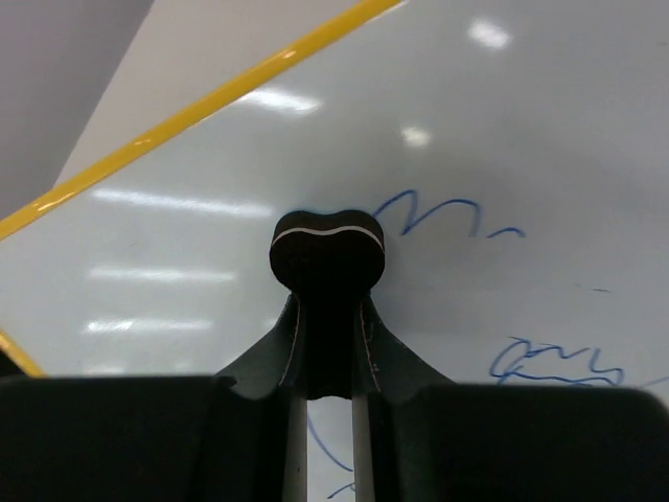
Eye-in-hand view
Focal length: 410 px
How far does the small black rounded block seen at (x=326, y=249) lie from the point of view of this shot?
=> 5.1 in
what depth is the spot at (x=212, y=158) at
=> 6.1 in
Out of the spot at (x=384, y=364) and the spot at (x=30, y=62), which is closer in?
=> the spot at (x=384, y=364)
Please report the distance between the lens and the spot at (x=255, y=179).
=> 6.2 in
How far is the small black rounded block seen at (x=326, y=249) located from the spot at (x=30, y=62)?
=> 19.0 in
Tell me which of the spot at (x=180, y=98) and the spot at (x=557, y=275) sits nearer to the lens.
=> the spot at (x=557, y=275)
